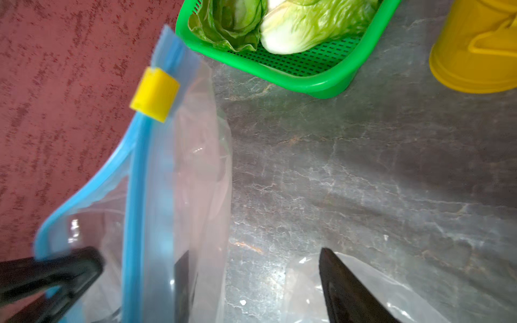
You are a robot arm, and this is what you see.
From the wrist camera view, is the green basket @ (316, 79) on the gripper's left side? No
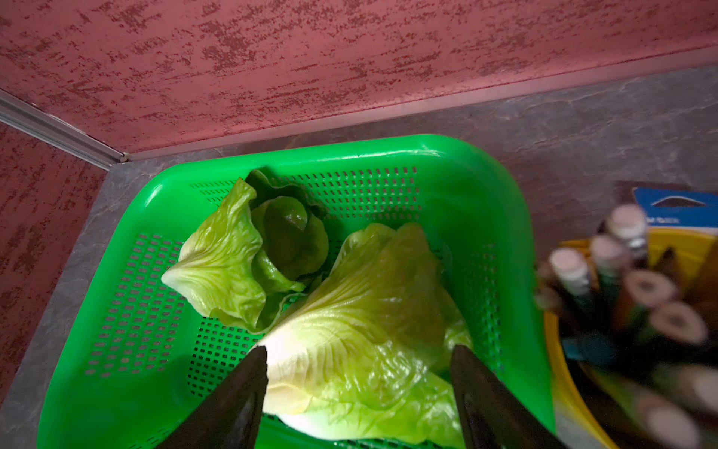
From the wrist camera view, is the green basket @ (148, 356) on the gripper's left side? Yes
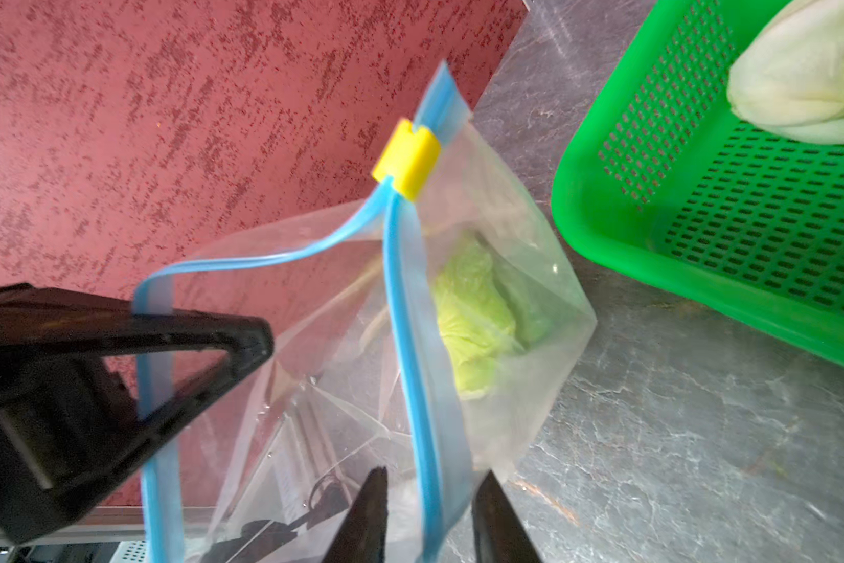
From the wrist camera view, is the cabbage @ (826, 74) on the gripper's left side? No
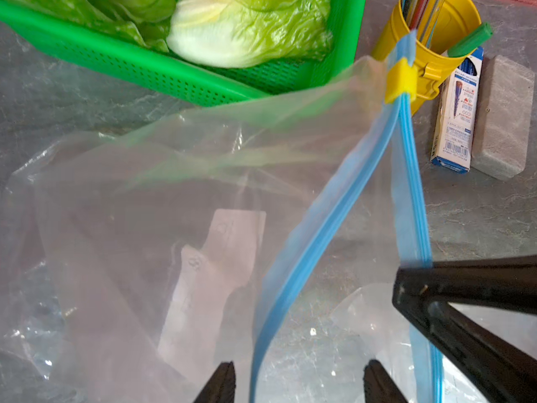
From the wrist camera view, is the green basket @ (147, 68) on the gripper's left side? Yes
